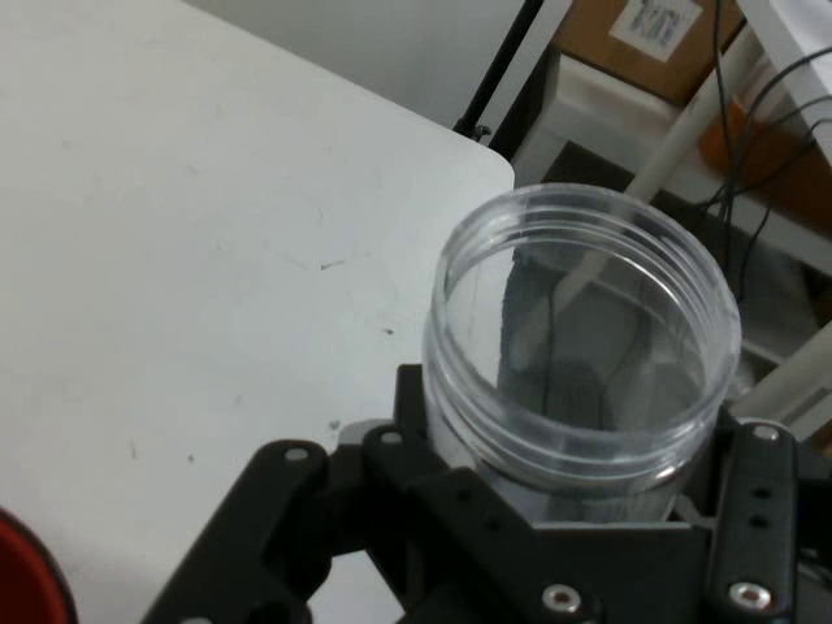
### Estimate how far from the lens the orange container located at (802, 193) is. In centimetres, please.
roughly 114.1 cm

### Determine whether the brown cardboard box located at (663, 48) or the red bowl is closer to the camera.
the red bowl

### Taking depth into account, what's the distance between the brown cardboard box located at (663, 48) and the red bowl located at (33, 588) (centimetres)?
roughly 114.3 cm

